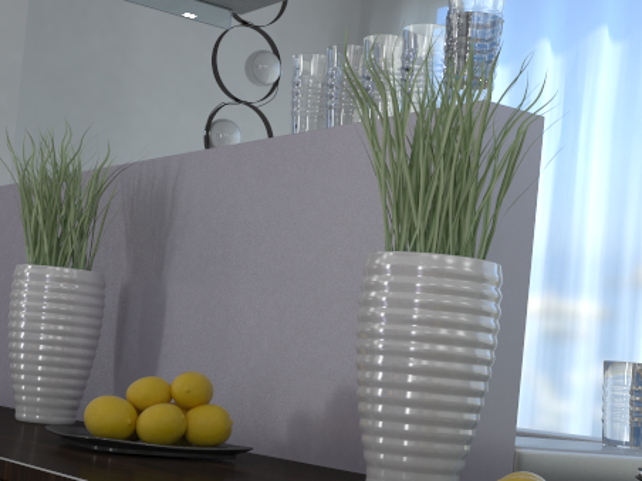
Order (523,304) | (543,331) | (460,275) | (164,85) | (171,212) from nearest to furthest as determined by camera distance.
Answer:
(460,275), (523,304), (171,212), (543,331), (164,85)

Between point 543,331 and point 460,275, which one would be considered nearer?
point 460,275

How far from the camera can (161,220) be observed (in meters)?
2.03

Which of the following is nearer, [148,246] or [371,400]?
[371,400]

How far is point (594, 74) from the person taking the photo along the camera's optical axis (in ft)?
17.6

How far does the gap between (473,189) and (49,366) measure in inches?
35.7

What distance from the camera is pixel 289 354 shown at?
1694mm

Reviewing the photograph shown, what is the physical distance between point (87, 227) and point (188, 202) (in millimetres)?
169

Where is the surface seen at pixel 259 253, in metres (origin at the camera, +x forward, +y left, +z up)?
(1.79, 0.09, -0.02)

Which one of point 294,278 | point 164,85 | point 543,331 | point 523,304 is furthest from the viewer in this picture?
point 164,85

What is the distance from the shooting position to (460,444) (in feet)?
4.18

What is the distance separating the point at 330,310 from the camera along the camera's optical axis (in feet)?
5.36

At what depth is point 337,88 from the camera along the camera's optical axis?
173cm

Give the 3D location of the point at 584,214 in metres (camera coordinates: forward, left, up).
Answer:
(5.29, -1.09, 0.10)

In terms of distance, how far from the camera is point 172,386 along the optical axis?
152cm

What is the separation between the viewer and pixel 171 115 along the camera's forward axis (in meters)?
6.12

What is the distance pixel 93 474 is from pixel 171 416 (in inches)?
12.6

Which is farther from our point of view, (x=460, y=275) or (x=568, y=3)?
(x=568, y=3)

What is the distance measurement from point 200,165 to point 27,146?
12.8ft

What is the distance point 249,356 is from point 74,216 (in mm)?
415

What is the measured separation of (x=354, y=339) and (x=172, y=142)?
4633mm

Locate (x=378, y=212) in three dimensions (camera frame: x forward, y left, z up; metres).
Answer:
(1.58, -0.07, 0.03)

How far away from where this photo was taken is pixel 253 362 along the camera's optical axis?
1760mm
